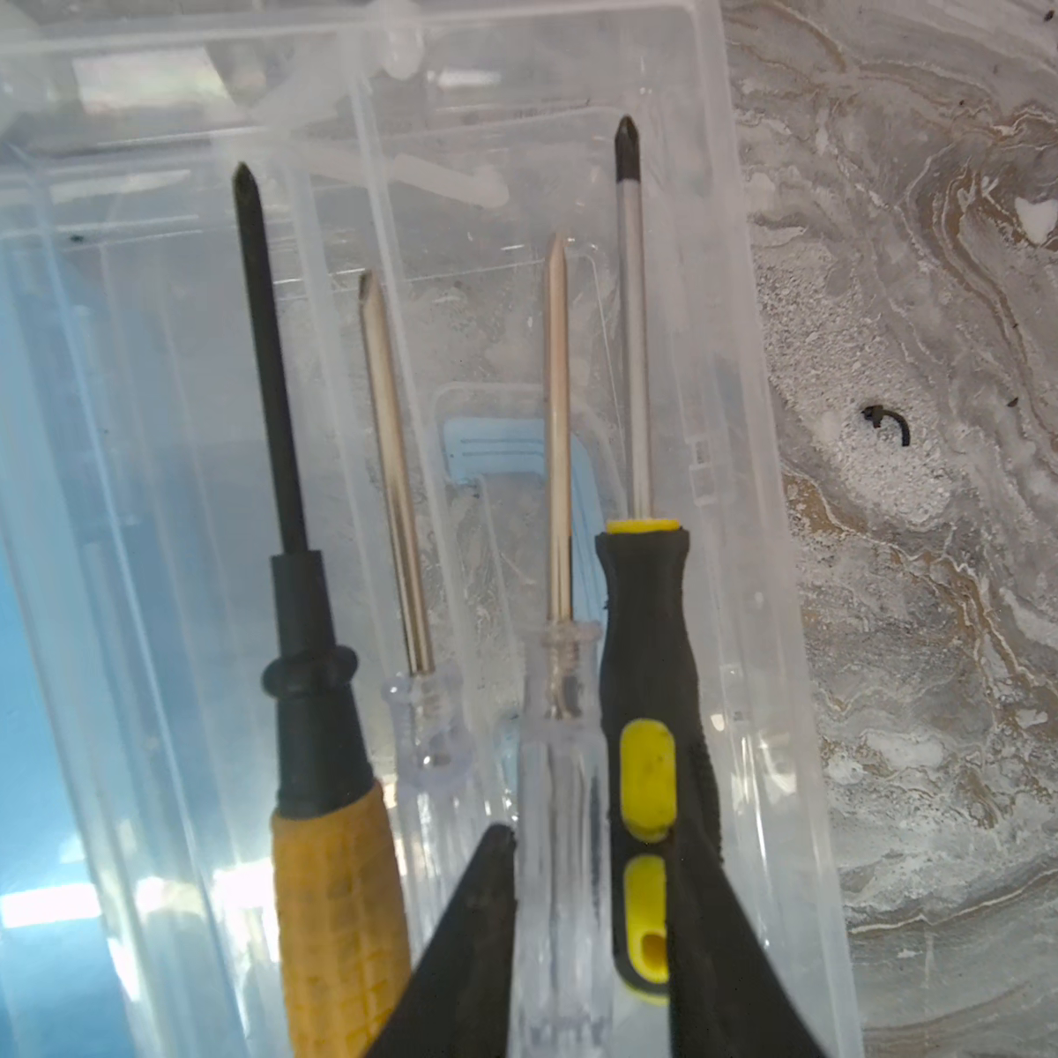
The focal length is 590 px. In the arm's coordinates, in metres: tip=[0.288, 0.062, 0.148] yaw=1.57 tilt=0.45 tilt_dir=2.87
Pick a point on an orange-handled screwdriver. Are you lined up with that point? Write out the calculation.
Orange-handled screwdriver: at (335, 915)
Where the gripper would land: (527, 645)
Offset right in the picture ≈ -0.038 m
Offset up in the picture ≈ -0.013 m
Picture right, in the arm's axes = (cos(yaw), sin(yaw)) = (cos(1.57), sin(1.57)) = (0.001, 1.000)
Picture up, in the arm's axes = (-sin(yaw), cos(yaw)) = (-1.000, 0.001)
Move = offset right × picture right + offset up × picture up = -0.038 × (0.001, 1.000) + (-0.013) × (-1.000, 0.001) = (0.013, -0.038) m
New position = tip + move = (0.288, 0.062) + (0.013, -0.038) = (0.301, 0.024) m
Length of the move = √(0.013² + (-0.038)²) = 0.040 m
Lined up (within 0.02 m)? 0.040 ≥ 0.02, so no
